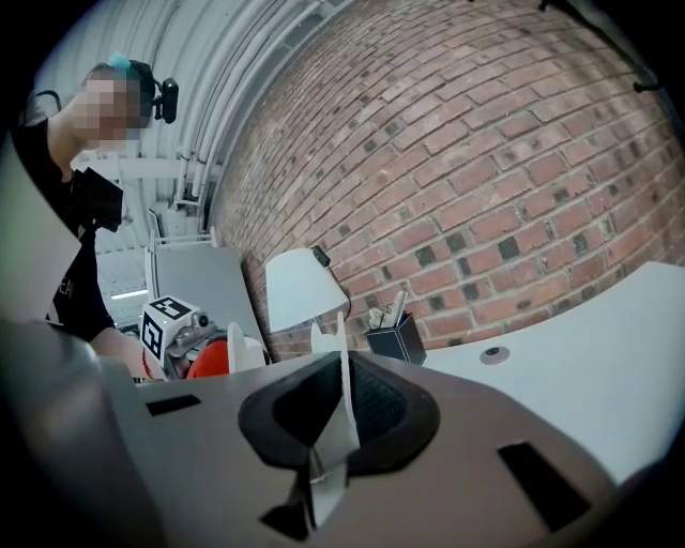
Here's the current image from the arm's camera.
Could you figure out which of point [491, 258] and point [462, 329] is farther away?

The more distant is point [462, 329].

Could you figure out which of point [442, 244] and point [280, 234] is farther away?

The more distant is point [280, 234].

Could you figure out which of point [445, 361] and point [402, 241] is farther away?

The more distant is point [402, 241].

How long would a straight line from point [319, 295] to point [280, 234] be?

49.5 centimeters

